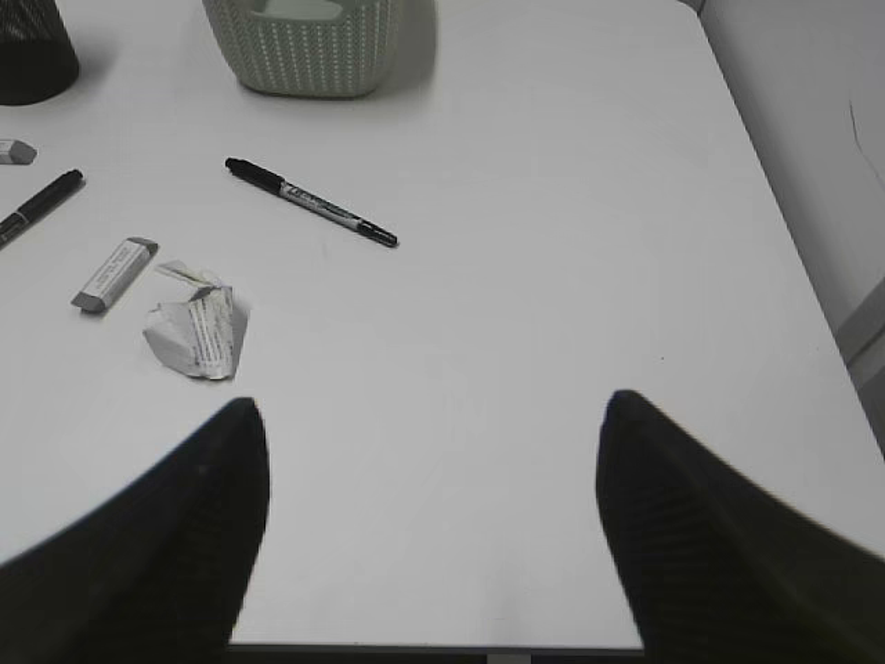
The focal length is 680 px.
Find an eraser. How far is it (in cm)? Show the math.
Pixel: (112, 271)
Endpoints: (83, 313), (145, 240)
Apparent size = sqrt((145 - 83)^2 + (313 - 240)^2) = 96 px
Physical size ≈ 5.7 cm
Distance = focal length * physical size / apparent size = 680 * 5.7 / 96 = 40.4 cm
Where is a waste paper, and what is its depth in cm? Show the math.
Pixel: (199, 334)
Endpoints: (149, 312), (243, 333)
Apparent size = sqrt((243 - 149)^2 + (333 - 312)^2) = 96 px
Physical size ≈ 5.2 cm
Distance = focal length * physical size / apparent size = 680 * 5.2 / 96 = 36.8 cm
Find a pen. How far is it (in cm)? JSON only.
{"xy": [311, 202], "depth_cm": 46.0}
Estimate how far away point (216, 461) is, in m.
0.095
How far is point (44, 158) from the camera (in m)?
0.479
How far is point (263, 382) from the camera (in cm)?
38.0
